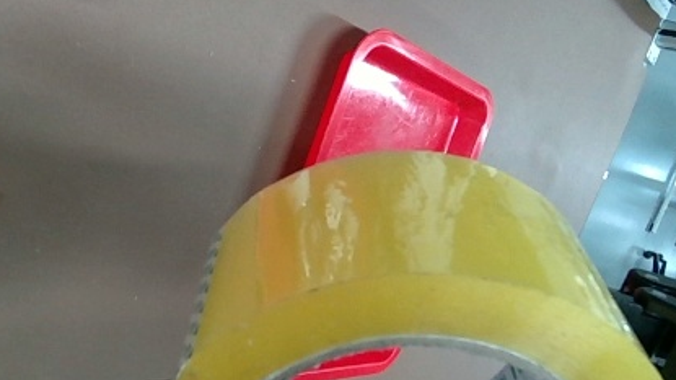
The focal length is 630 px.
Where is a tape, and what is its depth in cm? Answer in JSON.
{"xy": [393, 248], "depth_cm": 11.7}
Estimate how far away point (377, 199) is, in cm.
13.2
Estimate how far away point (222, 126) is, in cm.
48.6
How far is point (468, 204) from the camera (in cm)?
13.0
